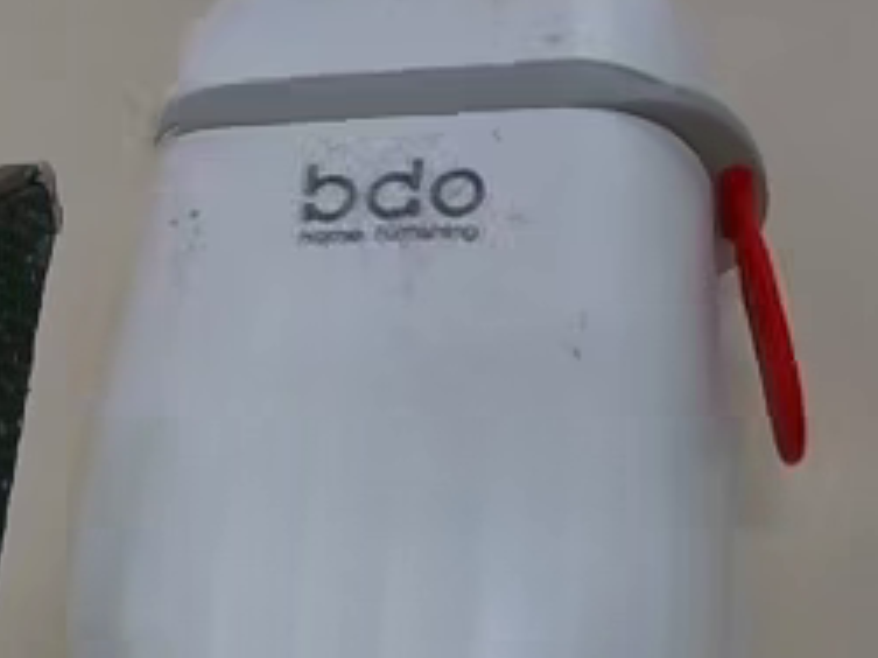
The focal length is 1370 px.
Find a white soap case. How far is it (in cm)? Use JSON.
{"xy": [397, 617], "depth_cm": 11.4}
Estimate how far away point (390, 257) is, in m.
0.13
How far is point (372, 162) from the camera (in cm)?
14.2
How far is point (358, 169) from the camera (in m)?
0.14
